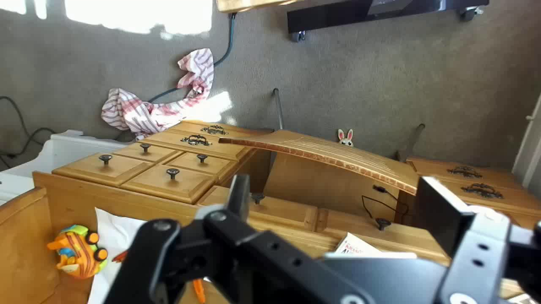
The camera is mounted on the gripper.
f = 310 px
As seen in the photo, which lies farther from the camera: the book seen at (353, 245) or point (54, 275)? Reply in plain English.
Point (54, 275) is further.
So how far is point (501, 43) from point (54, 275) in centimeters? Reply in plain English.
It's about 148.1 centimeters.
I'm trying to figure out how much farther back point (102, 151) is than point (501, 43). Any idea in centimeters? Reply in plain English.
38.7 centimeters more distance.
How much is the distance from point (76, 77) to the book seen at (353, 245) in centimeters? Reply in plain English.
About 152.1 centimeters.
Out of point (360, 201) and point (387, 97), which is closer in? Reply in plain English.
Point (360, 201) is closer.
Estimate the real-world distance between point (387, 97) and point (360, 201). Report lengths in centimeters. Reply in plain English.
The distance is about 48.1 centimeters.
does point (186, 196) exceed 50 centimeters in distance from the camera
Yes
